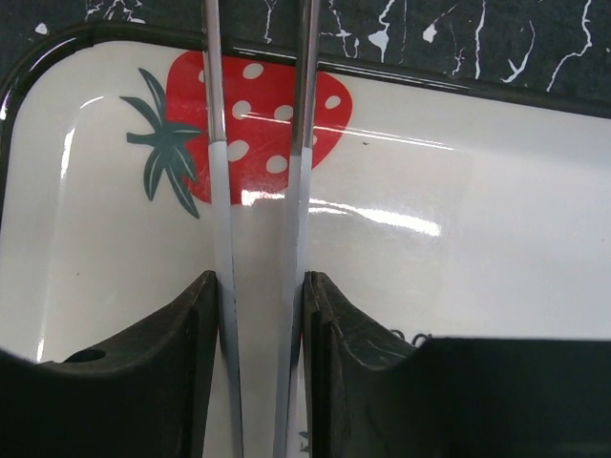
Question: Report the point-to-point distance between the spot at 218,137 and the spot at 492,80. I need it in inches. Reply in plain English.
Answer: The segment joining the spot at 218,137 and the spot at 492,80 has a length of 4.5 inches.

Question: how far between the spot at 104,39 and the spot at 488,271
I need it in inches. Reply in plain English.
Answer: Taking depth into account, the spot at 104,39 and the spot at 488,271 are 6.9 inches apart.

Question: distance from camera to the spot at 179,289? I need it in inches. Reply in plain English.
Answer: The spot at 179,289 sits 6.3 inches from the camera.

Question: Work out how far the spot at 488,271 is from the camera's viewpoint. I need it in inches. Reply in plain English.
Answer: In camera coordinates, the spot at 488,271 has a depth of 6.8 inches.

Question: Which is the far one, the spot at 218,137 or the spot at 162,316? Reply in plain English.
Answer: Between the spot at 218,137 and the spot at 162,316, the object deeper in the scene is the spot at 218,137.

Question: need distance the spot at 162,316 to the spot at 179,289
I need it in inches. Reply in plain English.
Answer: The Euclidean distance from the spot at 162,316 to the spot at 179,289 measures 2.6 inches.

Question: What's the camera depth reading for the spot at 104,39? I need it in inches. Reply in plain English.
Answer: The image puts the spot at 104,39 at a depth of 6.0 inches.

